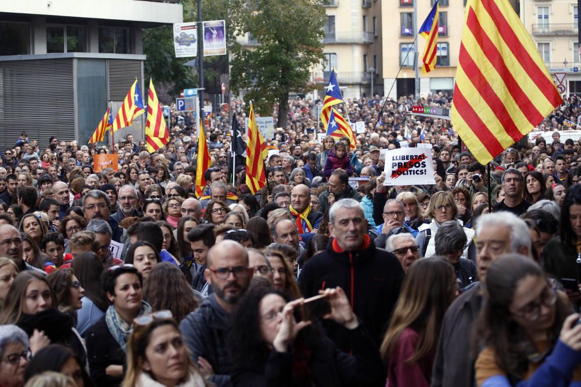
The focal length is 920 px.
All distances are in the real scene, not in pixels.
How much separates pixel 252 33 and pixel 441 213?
3413 centimetres

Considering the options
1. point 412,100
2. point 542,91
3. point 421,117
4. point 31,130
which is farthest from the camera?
point 412,100

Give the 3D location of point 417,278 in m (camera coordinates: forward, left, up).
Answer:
(4.95, -0.68, -0.46)

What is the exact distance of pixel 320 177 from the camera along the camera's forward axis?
15.6 metres

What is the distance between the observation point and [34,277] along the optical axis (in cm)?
569

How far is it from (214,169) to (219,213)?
4.17m

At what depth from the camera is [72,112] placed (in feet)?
111

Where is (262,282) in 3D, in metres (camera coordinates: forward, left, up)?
(4.69, 0.14, -0.45)

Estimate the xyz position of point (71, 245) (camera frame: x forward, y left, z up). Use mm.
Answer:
(8023, 1907, -455)

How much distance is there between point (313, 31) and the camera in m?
41.7

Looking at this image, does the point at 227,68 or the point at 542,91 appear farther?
the point at 227,68

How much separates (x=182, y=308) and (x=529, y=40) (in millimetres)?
4546

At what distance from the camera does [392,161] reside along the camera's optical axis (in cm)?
1191

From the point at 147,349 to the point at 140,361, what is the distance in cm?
9

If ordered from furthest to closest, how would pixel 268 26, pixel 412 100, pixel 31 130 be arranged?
pixel 412 100
pixel 268 26
pixel 31 130

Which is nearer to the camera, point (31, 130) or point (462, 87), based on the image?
point (462, 87)

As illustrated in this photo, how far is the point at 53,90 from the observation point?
33.9 m

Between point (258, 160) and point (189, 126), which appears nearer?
point (258, 160)

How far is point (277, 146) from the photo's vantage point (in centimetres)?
2811

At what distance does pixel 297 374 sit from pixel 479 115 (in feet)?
15.9

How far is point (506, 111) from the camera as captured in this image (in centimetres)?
854

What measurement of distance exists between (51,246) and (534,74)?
15.7 feet

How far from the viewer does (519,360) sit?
11.7ft
